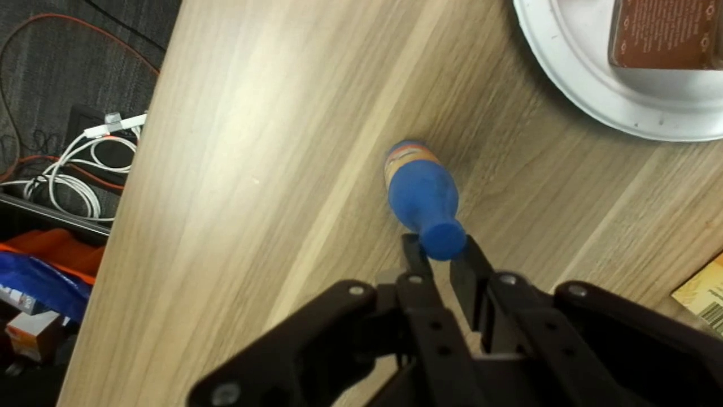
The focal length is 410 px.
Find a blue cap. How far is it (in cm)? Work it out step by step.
Position in the image: (442, 240)
Endpoints: (422, 245), (465, 235)
Span in pixels = sqrt((465 - 422)**2 + (245 - 235)**2) = 44 px
Physical span ~ 1.6 cm
Distance = focal length * physical span / span in pixels = 410 * 1.6 / 44 = 14.9 cm
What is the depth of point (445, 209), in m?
0.168
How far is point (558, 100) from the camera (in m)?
0.240
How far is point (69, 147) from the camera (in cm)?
133.3
